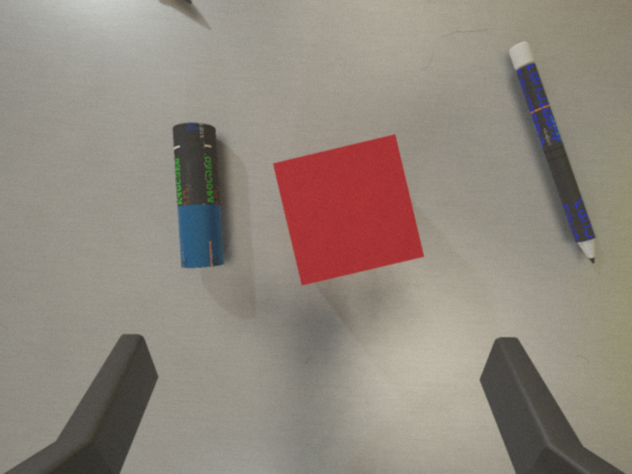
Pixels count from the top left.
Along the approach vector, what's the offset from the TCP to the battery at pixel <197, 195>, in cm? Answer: 9.4 cm
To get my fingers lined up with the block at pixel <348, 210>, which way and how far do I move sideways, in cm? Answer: right by 1.2 cm
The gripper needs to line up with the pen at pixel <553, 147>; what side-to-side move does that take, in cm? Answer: right by 11.8 cm
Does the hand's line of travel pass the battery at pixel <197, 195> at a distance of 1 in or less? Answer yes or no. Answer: no
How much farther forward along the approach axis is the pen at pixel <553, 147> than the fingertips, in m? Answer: 0.118 m
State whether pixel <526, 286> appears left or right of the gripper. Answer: right
